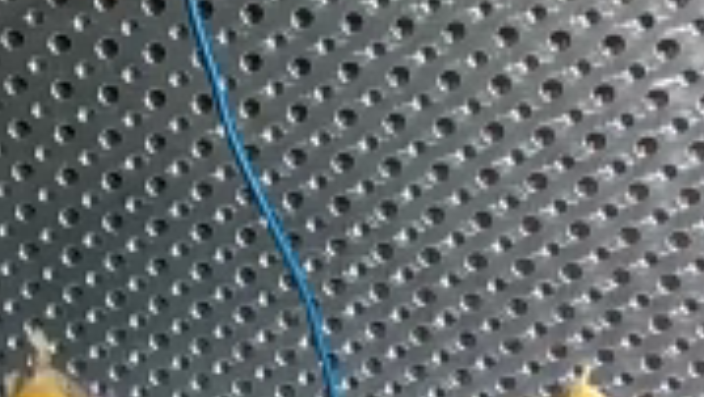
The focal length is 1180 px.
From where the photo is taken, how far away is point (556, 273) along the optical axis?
0.506 meters

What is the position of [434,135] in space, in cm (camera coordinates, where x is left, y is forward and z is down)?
(-3.3, 48.5, -2.5)

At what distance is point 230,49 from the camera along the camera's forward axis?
1.567 ft

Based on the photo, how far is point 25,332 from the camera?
0.549m

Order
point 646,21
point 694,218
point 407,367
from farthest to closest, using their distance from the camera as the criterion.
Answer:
point 407,367 > point 694,218 > point 646,21

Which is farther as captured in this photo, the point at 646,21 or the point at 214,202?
the point at 214,202

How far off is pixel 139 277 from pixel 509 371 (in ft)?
0.562

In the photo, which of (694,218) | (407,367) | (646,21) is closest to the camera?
(646,21)

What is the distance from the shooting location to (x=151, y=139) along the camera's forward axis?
500mm

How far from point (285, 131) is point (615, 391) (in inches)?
7.37

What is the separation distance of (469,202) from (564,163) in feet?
0.136

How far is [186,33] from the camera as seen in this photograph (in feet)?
1.577

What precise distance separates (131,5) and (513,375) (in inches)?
9.09

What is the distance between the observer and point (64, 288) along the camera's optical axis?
21.06 inches

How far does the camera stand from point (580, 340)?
52.0cm

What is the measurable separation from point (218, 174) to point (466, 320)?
0.413 ft

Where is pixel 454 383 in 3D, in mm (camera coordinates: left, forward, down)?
(-46, 536, 84)

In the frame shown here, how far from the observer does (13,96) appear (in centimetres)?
49.7

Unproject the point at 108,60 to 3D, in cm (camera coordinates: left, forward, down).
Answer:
(10.0, 48.5, -5.7)

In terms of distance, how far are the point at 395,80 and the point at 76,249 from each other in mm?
164

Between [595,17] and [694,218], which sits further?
[694,218]

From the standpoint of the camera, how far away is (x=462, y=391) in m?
0.537
